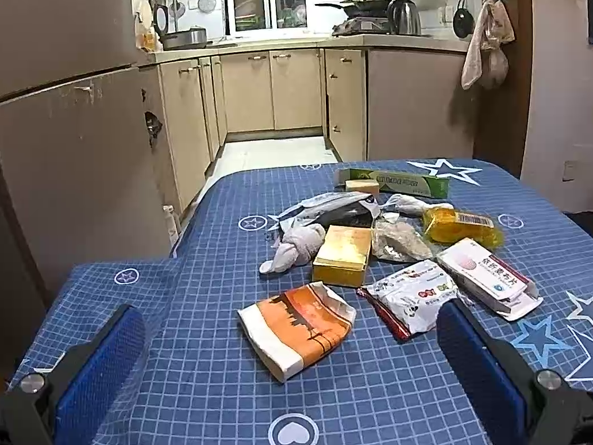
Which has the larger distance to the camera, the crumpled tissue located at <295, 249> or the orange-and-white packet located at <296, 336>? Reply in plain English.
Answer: In terms of distance to the camera, between the crumpled tissue located at <295, 249> and the orange-and-white packet located at <296, 336> the larger belongs to the crumpled tissue.
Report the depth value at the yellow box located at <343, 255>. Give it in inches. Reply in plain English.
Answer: The depth of the yellow box located at <343, 255> is 14.7 in.
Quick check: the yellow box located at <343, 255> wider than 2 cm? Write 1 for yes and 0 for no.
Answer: 1
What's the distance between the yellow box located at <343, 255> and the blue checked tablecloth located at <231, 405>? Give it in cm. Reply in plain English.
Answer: The straight-line distance between the yellow box located at <343, 255> and the blue checked tablecloth located at <231, 405> is 19.5 cm.
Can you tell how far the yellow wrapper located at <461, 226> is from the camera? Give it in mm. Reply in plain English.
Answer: The depth of the yellow wrapper located at <461, 226> is 394 mm.
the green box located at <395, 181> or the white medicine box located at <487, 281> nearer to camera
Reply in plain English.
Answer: Looking at the green box located at <395, 181> and the white medicine box located at <487, 281>, what sits nearer the lens is the white medicine box.
